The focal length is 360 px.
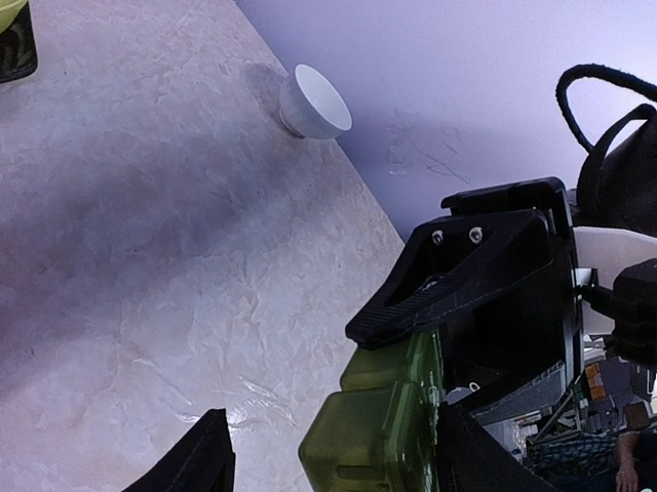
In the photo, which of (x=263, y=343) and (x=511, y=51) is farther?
(x=511, y=51)

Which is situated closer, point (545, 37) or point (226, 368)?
point (226, 368)

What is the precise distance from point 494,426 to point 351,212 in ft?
1.787

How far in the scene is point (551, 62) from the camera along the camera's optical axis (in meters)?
0.487

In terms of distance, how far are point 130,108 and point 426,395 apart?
1.091ft

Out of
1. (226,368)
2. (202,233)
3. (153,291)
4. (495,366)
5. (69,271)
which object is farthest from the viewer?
(202,233)

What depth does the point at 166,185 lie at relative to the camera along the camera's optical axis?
0.289 m

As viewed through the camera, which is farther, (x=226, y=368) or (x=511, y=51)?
(x=511, y=51)

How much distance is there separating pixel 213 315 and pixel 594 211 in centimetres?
27.4

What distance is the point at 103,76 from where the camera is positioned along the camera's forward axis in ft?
0.878

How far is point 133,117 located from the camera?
284mm

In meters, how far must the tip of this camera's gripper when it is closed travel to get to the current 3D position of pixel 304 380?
0.239

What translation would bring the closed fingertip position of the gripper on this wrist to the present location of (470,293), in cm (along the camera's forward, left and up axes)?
(1.6, -4.4, 3.6)

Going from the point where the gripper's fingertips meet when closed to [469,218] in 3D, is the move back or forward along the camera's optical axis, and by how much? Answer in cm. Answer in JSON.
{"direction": "forward", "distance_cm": 4.7}

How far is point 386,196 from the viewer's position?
709mm

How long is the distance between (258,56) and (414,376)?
1.860ft

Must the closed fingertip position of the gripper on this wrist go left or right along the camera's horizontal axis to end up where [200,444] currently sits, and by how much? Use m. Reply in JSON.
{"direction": "left", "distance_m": 0.032}

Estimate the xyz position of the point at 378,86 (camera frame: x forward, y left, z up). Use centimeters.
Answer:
(61.5, -8.9, 29.3)

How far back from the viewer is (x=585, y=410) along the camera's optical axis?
2859 millimetres

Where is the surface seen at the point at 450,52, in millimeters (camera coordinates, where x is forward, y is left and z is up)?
(544, -209, 336)

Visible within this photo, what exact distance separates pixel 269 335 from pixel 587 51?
2.178ft

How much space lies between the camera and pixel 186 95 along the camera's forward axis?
1.157ft

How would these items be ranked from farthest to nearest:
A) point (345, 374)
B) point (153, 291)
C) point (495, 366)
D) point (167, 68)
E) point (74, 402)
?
point (167, 68) > point (153, 291) > point (74, 402) > point (495, 366) > point (345, 374)

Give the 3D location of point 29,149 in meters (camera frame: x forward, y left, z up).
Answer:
(0.192, 0.217, 0.071)

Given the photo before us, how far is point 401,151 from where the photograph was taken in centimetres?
65.8

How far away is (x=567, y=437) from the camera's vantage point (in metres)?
2.698

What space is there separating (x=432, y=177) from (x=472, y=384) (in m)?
0.562
